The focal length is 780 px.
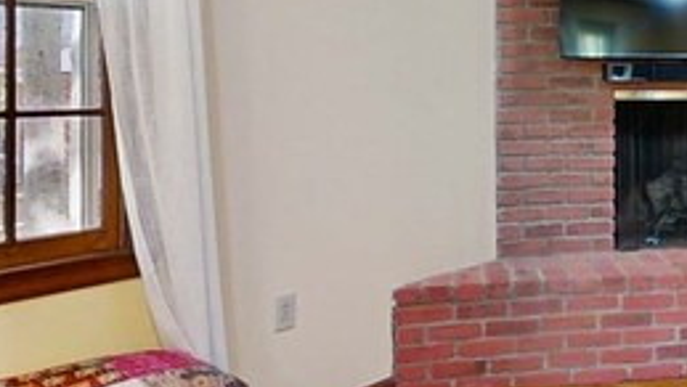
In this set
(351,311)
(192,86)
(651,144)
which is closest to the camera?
(192,86)

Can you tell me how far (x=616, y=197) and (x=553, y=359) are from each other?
89 cm

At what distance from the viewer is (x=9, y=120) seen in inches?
88.2

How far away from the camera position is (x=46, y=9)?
228 centimetres

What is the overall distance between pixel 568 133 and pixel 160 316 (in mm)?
1866

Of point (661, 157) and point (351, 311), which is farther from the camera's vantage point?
point (661, 157)

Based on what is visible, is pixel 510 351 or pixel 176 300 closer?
pixel 176 300

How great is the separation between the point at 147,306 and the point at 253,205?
1.42ft

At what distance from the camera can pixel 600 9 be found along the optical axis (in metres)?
3.15

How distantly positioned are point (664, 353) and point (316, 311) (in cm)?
140

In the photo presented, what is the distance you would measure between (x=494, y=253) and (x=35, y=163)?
1843 millimetres

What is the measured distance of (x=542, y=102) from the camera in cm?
333

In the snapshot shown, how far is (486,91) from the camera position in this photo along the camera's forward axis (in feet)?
10.9

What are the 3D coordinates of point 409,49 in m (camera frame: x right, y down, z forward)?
(0.26, -0.56, 3.02)

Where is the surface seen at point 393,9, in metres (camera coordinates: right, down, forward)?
(0.20, -0.70, 2.95)

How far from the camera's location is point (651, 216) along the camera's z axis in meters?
3.55

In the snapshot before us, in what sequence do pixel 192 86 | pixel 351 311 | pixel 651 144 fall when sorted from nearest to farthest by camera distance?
pixel 192 86 < pixel 351 311 < pixel 651 144

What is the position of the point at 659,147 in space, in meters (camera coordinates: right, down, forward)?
(1.50, -0.21, 3.51)

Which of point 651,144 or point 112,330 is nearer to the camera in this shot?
point 112,330

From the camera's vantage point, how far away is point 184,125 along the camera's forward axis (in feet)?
7.56

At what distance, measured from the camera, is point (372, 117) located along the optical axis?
9.58ft

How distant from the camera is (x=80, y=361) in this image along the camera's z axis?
2272mm

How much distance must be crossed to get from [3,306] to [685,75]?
2.66 meters
